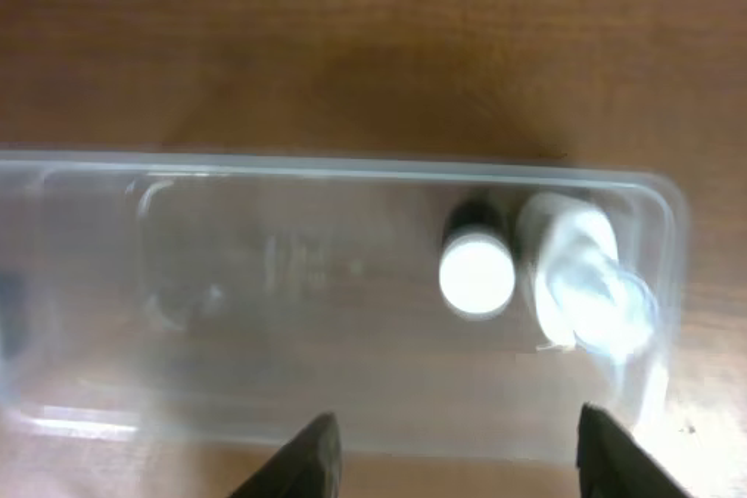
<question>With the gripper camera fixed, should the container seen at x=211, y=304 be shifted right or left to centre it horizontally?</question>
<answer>right</answer>
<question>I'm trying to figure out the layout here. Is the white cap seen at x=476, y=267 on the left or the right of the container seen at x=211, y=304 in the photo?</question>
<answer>right</answer>
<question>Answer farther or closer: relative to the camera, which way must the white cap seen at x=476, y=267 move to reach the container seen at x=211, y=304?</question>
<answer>farther</answer>
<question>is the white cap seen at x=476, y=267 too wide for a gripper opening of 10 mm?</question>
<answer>yes</answer>
